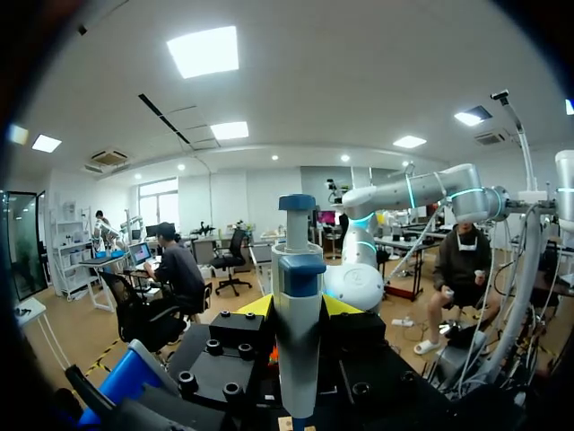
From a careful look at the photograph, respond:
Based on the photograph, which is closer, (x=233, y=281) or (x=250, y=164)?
(x=233, y=281)

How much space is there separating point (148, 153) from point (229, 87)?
2538 millimetres

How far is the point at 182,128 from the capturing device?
91.15 inches

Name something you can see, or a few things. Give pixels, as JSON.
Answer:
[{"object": "pipette", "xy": [297, 347]}]

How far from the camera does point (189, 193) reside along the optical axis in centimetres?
477.1

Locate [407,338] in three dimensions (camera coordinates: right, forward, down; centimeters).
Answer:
(103.9, 130.9, 105.4)

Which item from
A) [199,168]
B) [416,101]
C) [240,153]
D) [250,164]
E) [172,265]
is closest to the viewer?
[172,265]

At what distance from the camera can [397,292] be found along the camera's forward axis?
7.173 feet

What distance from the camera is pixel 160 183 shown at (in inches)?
183.83

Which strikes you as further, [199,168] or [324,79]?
[199,168]

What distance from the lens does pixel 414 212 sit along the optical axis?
4.675 metres

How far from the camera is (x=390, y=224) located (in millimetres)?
4175

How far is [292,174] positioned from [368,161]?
2.270 meters

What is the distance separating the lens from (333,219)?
5.511 m

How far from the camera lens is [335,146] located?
3913 mm

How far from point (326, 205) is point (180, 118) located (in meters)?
4.583

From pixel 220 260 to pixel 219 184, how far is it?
9.599ft

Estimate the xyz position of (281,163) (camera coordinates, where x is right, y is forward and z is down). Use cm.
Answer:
(-39.4, 502.8, -165.8)
